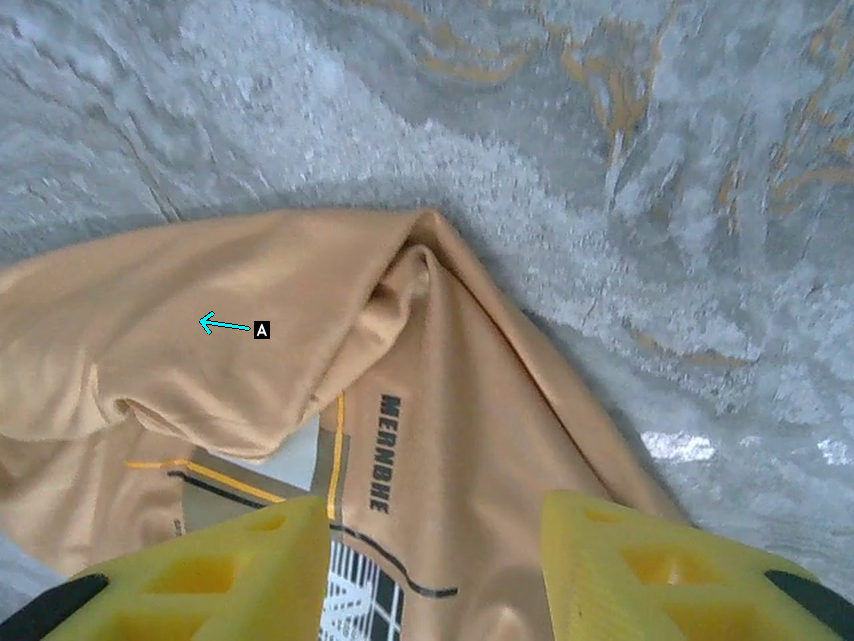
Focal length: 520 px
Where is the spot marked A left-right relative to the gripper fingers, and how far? left by 3.5 inches
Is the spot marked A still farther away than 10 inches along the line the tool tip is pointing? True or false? false
